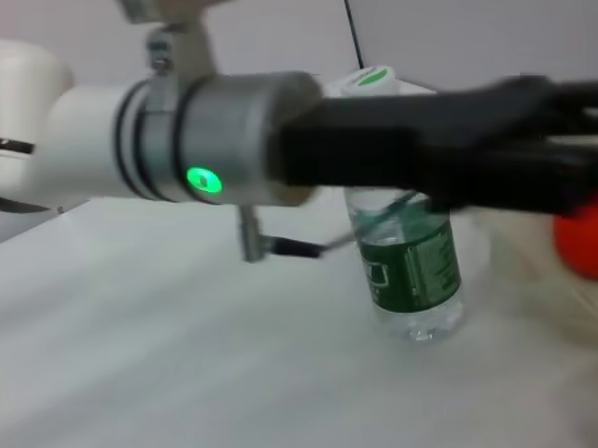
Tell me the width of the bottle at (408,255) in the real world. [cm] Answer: 5.5
